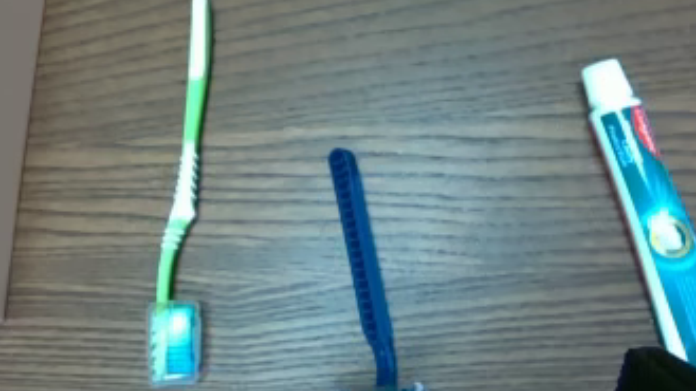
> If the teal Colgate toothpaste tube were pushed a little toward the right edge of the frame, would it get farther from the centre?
yes
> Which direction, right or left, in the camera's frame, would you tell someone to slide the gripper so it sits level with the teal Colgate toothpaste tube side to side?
right
